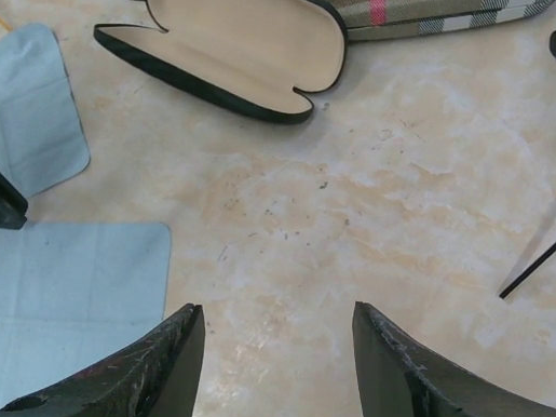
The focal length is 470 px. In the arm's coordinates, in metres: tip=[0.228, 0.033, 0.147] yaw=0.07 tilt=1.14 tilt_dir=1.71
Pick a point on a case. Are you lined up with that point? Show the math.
Case: pixel (246, 46)
Going straight down, the gripper lands at: (314, 348)
Offset right in the picture ≈ -0.046 m
Offset up in the picture ≈ 0.214 m
Picture right, in the arm's axes = (cos(yaw), sin(yaw)) = (cos(0.07), sin(0.07)) = (0.998, 0.070)
Picture up, in the arm's axes = (-sin(yaw), cos(yaw)) = (-0.070, 0.998)
Move = offset right × picture right + offset up × picture up = -0.046 × (0.998, 0.070) + 0.214 × (-0.070, 0.998) = (-0.061, 0.210) m
Goal = tip + move = (0.228, 0.033) + (-0.061, 0.210) = (0.167, 0.243) m
Distance to move = √((-0.061)² + 0.210²) = 0.219 m
Lined up (within 0.02 m)? 0.219 ≥ 0.02, so no
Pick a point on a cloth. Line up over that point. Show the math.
Cloth: pixel (8, 90)
Going straight down, the gripper lands at: (314, 348)
Offset right in the picture ≈ -0.241 m
Offset up in the picture ≈ 0.200 m
Picture right, in the arm's axes = (cos(yaw), sin(yaw)) = (cos(0.07), sin(0.07)) = (0.998, 0.070)
Picture up, in the arm's axes = (-sin(yaw), cos(yaw)) = (-0.070, 0.998)
Move = offset right × picture right + offset up × picture up = -0.241 × (0.998, 0.070) + 0.200 × (-0.070, 0.998) = (-0.255, 0.183) m
Goal = tip + move = (0.228, 0.033) + (-0.255, 0.183) = (-0.027, 0.216) m
Distance to move = √((-0.255)² + 0.183²) = 0.314 m
Lined up to begin with (within 0.02 m)? 0.314 ≥ 0.02, so no
